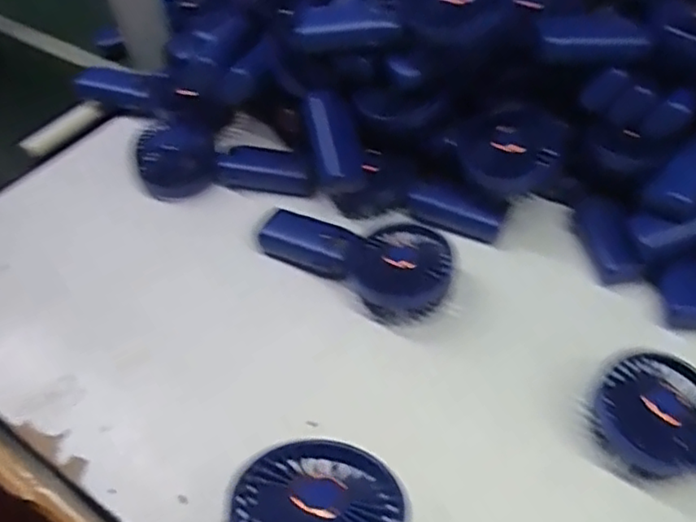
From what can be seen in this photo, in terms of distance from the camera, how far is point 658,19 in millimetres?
504

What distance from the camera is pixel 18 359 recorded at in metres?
0.533

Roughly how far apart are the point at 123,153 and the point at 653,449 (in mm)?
553

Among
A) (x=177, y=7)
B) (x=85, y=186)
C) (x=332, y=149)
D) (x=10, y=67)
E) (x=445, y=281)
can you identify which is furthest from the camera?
(x=177, y=7)

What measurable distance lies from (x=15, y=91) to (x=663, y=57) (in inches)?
27.41

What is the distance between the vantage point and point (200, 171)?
2.130 feet

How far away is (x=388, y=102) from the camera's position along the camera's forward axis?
1.798ft

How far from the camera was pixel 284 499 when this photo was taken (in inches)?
12.14

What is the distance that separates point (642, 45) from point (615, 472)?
33.2cm

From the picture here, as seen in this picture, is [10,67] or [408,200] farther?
[10,67]

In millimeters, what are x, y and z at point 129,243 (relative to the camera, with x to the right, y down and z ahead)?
(-210, -17, 614)

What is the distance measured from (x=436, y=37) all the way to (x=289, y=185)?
21.2 centimetres

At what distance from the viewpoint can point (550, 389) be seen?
1.615 ft

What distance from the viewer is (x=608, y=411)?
0.446 m

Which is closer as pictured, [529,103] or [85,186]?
[529,103]

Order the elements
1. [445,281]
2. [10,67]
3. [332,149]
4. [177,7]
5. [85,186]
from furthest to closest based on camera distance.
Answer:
[177,7] > [10,67] > [85,186] > [332,149] > [445,281]

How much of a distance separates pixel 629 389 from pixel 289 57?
40.6 cm

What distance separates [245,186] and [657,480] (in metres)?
0.444

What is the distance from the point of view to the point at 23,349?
0.542 m

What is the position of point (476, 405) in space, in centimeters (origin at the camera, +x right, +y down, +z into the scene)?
(10.0, 11.2, 48.8)

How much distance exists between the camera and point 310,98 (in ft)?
1.876

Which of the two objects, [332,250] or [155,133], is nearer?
[332,250]

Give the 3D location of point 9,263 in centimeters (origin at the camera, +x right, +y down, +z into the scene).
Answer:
(-31.2, 0.2, 59.2)
